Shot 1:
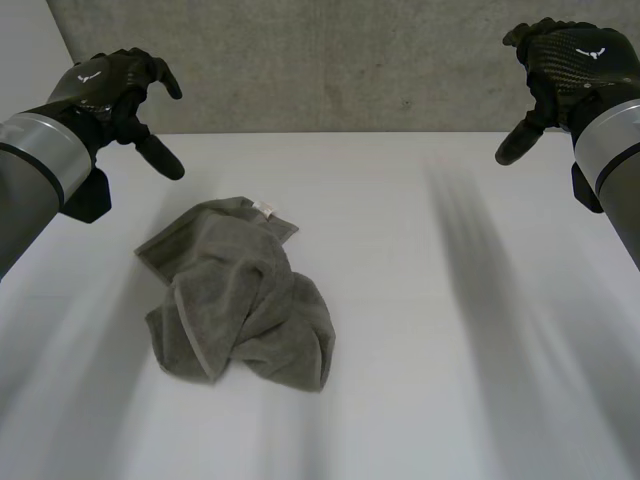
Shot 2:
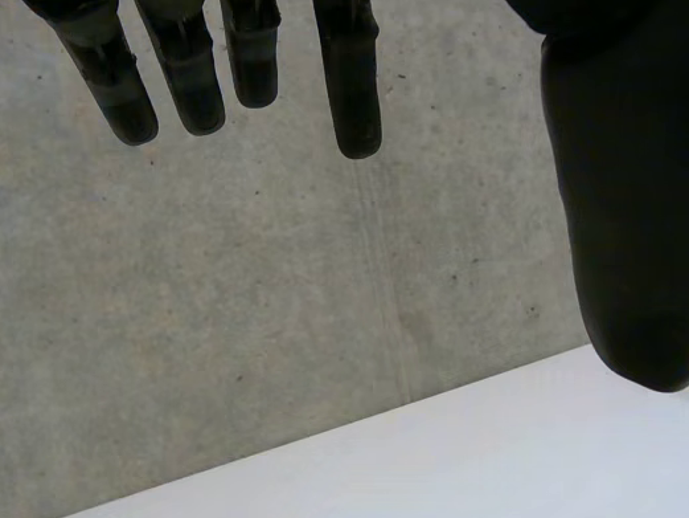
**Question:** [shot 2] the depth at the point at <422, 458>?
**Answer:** ~0.569 metres

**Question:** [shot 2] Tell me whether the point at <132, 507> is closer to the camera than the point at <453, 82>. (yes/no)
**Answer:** yes

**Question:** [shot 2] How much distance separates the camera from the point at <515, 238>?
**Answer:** ~0.731 metres

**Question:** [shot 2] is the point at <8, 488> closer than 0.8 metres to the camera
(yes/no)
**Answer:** yes

